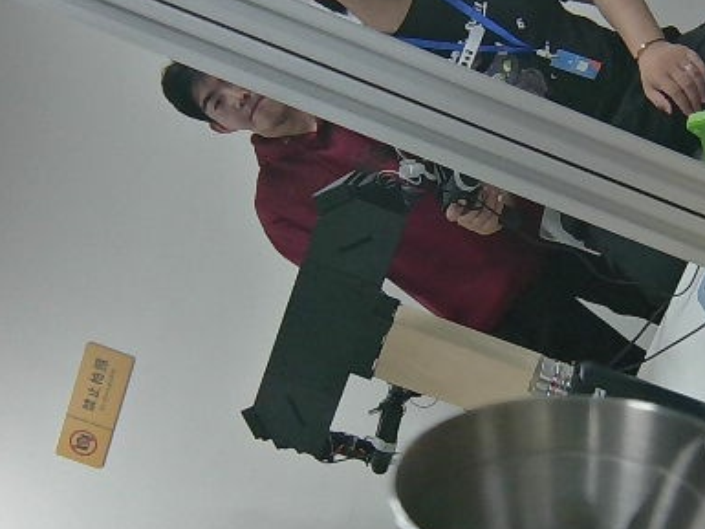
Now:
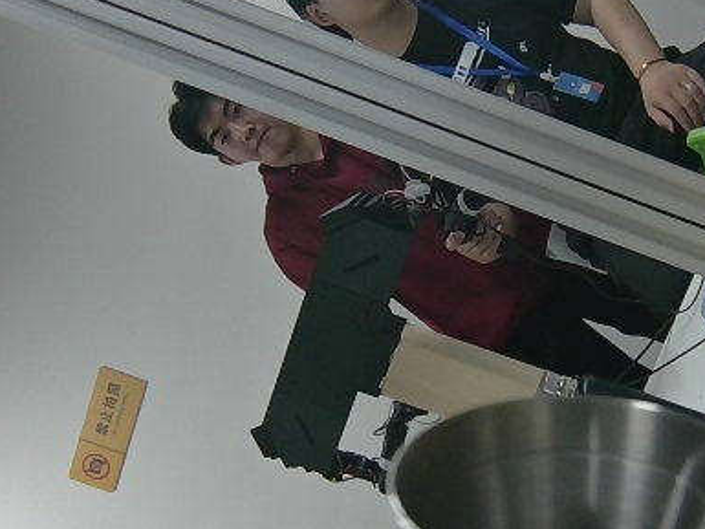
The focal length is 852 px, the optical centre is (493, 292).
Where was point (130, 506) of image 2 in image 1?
[119, 482]
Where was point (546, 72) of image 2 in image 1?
[543, 49]
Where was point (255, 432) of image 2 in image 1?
[246, 413]
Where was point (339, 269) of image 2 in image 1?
[334, 250]
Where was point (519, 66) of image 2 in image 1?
[515, 43]
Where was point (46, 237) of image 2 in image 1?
[34, 210]
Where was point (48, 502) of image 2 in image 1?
[35, 477]
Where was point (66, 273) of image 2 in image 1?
[54, 247]
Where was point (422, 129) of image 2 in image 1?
[426, 114]
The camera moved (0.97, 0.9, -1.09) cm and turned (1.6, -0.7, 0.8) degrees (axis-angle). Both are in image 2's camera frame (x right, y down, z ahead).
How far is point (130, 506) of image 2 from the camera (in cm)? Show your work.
Match in image 1: (119, 482)
Lens distortion: small
With the camera's turn undone = (119, 482) rotated by (-1.6, 0.7, -0.8) degrees = (132, 511)
Parallax in y = 511 - 506 = 5 px, too small to triangulate
Estimated depth ≈ 266.9 cm
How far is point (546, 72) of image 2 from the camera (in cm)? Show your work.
Match in image 1: (543, 49)
Lens distortion: small
With the camera's turn undone = (543, 49) rotated by (-1.6, 0.7, -0.8) degrees = (550, 74)
Parallax in x = 550 - 546 = 4 px, too small to triangulate
Estimated depth ≈ 159.4 cm
